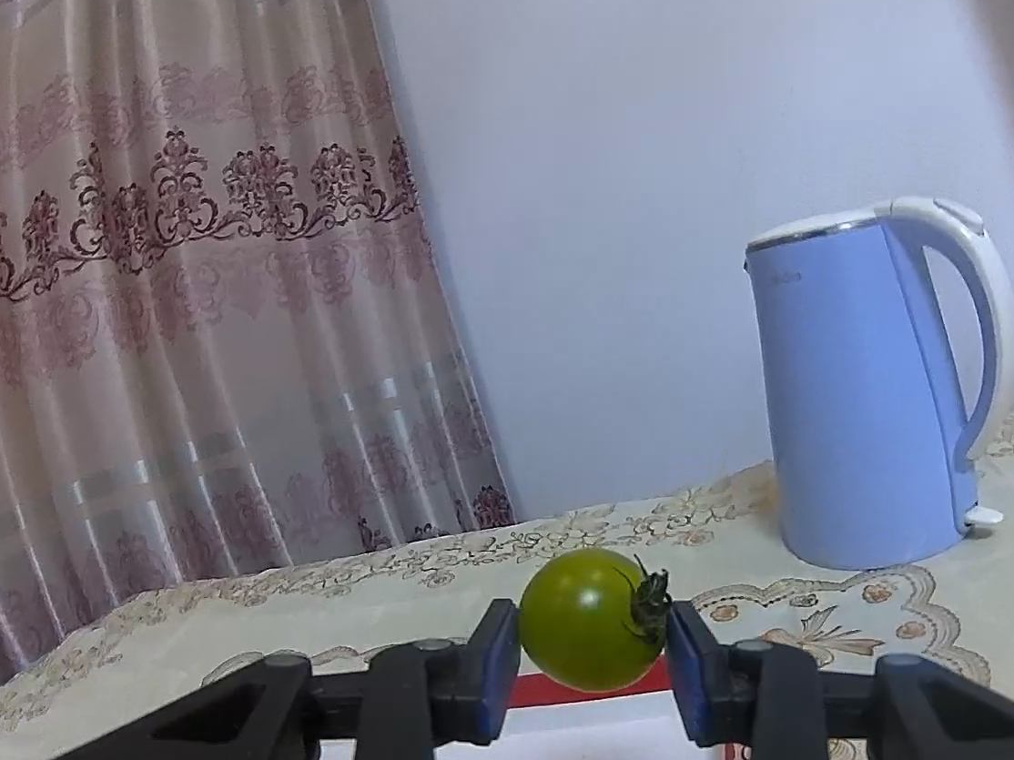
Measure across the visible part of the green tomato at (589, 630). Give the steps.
Actual size: about 3.0 cm
Edge pixels: (575, 688), (609, 551)
Apparent size = sqrt((609 - 575)^2 + (688 - 551)^2) = 141 px
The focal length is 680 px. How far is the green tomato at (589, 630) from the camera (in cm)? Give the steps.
Depth = focal length * actual size / apparent size = 680 * 3.0 / 141 = 14.5 cm
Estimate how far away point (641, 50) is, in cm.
102.0
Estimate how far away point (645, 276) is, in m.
1.18
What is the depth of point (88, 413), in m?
0.89
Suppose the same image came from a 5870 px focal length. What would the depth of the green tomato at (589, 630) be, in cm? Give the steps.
Depth = focal length * actual size / apparent size = 5870 * 3.0 / 141 = 124.9 cm
